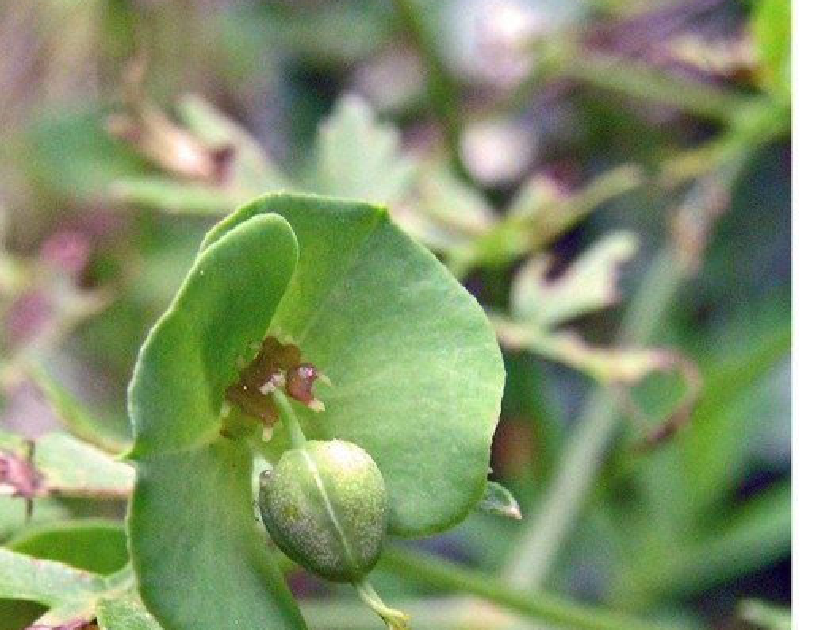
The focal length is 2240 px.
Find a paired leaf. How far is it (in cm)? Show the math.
Location: (389, 356)
Endpoints: (310, 197), (468, 511)
Size in the image = sqrt((468 - 310)^2 + (511 - 197)^2) = 352 px
Real size ≈ 1.1 cm
Depth = focal length * real size / size in the image = 2240 * 1.1 / 352 = 7.0 cm
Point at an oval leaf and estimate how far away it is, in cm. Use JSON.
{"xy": [211, 468], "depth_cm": 6.6}
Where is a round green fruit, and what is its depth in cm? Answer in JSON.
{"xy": [327, 508], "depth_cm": 6.3}
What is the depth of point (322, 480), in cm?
6.3
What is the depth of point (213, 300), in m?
0.06
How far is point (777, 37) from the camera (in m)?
0.10
